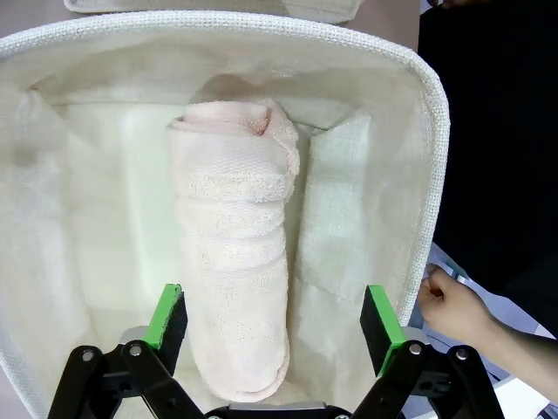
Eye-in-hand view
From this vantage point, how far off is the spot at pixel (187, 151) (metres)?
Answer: 0.154 m
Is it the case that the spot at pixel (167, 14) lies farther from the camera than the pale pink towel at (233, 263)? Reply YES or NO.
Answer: NO
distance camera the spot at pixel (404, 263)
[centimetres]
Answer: 15.4 cm
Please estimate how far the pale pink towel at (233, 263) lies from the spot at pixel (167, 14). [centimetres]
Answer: 12.2 cm
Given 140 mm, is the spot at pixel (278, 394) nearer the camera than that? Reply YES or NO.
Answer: NO
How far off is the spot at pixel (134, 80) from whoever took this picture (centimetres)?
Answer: 15.6 cm
